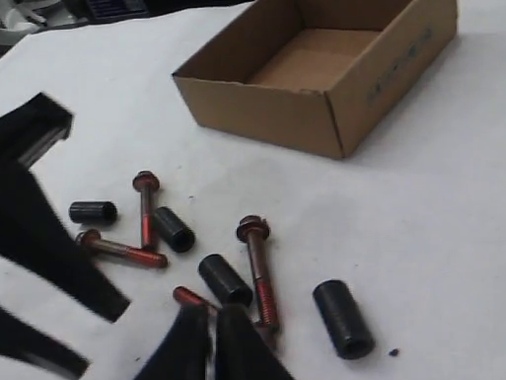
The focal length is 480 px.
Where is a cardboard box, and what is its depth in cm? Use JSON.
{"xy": [324, 99], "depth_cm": 29.4}
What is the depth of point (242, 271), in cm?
29.5
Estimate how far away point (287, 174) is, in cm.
34.4
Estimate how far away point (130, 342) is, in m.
0.292
